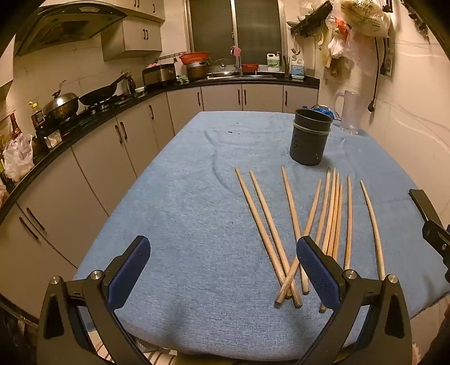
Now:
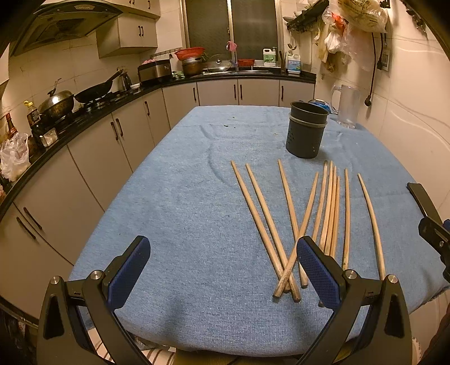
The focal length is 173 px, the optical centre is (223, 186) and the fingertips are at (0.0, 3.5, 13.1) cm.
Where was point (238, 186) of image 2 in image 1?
[242, 193]
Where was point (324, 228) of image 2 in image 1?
[327, 235]
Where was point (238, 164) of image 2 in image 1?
[242, 170]
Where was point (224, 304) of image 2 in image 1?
[227, 309]
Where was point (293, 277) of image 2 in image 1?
[295, 284]
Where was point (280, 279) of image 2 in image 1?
[282, 286]
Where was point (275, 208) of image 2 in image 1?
[278, 215]
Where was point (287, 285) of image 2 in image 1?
[289, 291]
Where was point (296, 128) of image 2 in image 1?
[300, 135]
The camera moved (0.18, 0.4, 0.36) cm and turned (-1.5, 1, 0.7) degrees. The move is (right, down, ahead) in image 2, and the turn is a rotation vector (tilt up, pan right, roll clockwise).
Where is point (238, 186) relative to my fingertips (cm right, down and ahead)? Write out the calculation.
Match in image 1: (242, 193)
Lens distortion: small
With the camera's turn undone = (242, 193) rotated by (1.5, -1, -0.7) degrees = (239, 188)
Disparity in y = 188 - 186 = 2 px, too small to triangulate
Depth ≈ 27.2 cm
Right of the camera = (x - centre x) * depth / focal length = (238 - 223) * 27.2 / 173 = 2.4 cm
Down from the camera = (y - centre y) * depth / focal length = (186 - 186) * 27.2 / 173 = 0.0 cm
Offset = (right, down, depth) - fingertips = (2.4, 0.0, 27.2) - (0.0, 3.5, 13.1) = (2.4, -3.5, 14.1) cm
Would the fingertips close on that exact spot? no
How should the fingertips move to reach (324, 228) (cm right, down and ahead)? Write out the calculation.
Match in image 1: (327, 235)
Lens distortion: too large to triangulate
Depth ≈ 18.6 cm
Right of the camera ≈ 12.8 cm
Down from the camera ≈ 5.2 cm
Offset = (right, down, depth) - fingertips = (12.8, 5.2, 18.6) - (0.0, 3.5, 13.1) = (12.8, 1.7, 5.5) cm
Would the fingertips close on that exact spot? no
